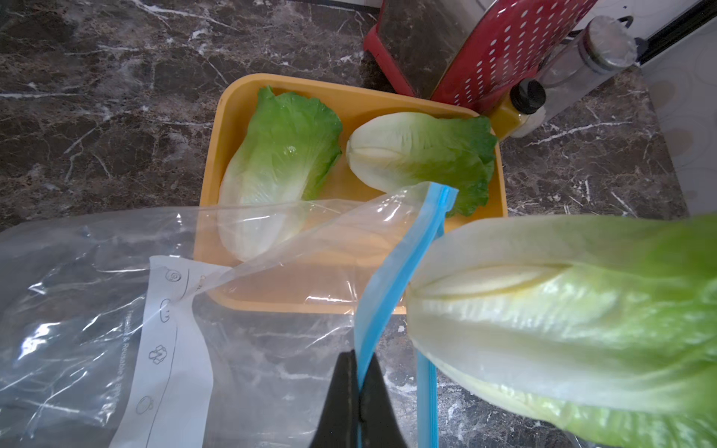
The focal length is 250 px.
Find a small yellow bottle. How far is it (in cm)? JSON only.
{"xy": [519, 109], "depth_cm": 32.8}
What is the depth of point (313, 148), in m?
0.268
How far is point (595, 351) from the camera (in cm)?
7.5
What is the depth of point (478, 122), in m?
0.308
